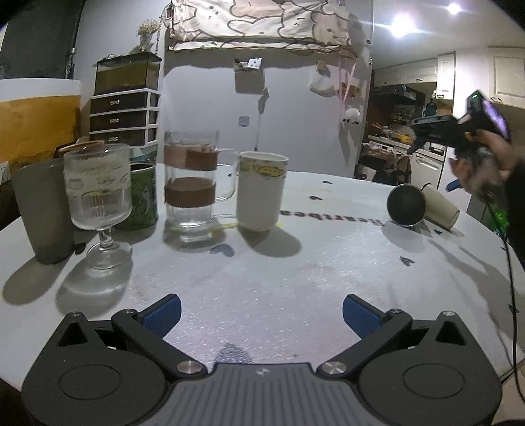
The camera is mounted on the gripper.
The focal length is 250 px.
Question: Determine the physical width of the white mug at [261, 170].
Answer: 58 millimetres.

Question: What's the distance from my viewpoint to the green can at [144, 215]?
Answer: 310 millimetres.

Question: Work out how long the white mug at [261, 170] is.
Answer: 113 millimetres.

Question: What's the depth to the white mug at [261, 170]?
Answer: 289 millimetres.

